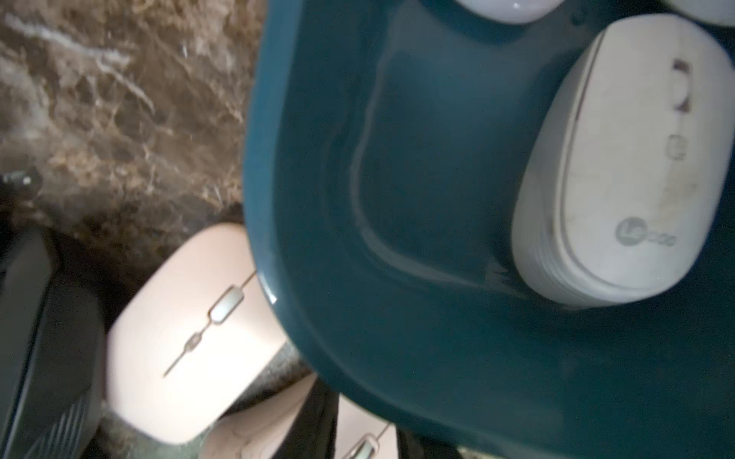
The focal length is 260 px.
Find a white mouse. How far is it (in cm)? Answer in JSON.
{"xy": [195, 337], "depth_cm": 10.2}
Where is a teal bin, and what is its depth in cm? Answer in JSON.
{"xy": [404, 93], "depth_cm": 9.9}
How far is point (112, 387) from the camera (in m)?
0.108
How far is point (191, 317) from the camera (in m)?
0.101
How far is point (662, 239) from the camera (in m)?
0.080
